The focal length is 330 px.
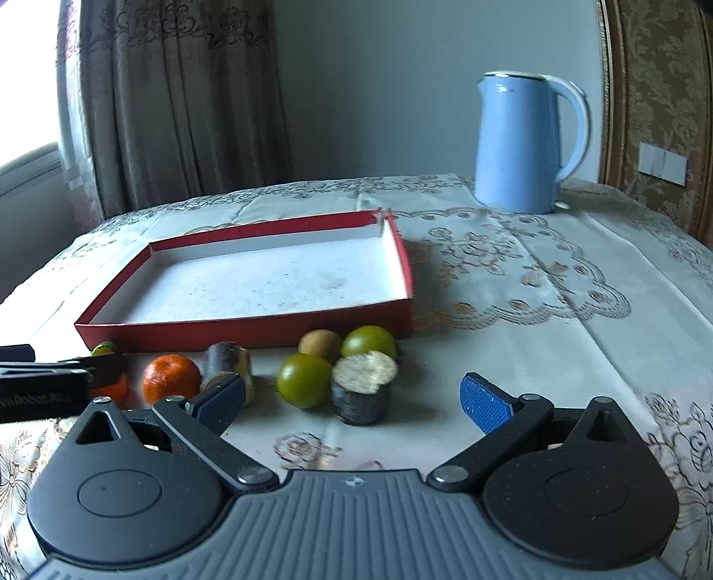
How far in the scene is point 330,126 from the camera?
1.229 m

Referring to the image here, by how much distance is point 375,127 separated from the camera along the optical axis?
1170 mm

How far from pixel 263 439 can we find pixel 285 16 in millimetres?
1547

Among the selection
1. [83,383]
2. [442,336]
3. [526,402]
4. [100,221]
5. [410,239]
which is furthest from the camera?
[100,221]

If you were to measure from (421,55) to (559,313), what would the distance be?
1134 millimetres

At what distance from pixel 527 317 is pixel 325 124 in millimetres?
1237

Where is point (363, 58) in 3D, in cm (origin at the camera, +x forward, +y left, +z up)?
(103.9, -3.9, 91.0)

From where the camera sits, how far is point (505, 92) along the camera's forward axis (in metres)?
0.408

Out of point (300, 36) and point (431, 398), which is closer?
point (431, 398)

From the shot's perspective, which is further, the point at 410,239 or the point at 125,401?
the point at 410,239

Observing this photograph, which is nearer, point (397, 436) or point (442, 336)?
point (397, 436)

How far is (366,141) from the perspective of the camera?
1212 mm

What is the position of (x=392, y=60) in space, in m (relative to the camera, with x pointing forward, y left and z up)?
(1.006, -0.147, 0.874)

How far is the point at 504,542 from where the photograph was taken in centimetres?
3.8

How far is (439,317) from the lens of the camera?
0.274m

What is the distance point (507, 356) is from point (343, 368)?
0.124 meters

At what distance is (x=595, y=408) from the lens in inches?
2.76

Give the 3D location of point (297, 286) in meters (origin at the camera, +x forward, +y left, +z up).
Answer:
(0.329, 0.055, 0.011)

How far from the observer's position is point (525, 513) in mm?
42

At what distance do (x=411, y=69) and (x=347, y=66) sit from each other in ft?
0.832

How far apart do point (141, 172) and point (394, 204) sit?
75.9 cm

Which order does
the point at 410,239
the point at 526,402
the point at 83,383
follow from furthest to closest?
the point at 410,239 → the point at 83,383 → the point at 526,402

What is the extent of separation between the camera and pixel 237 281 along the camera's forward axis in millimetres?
346
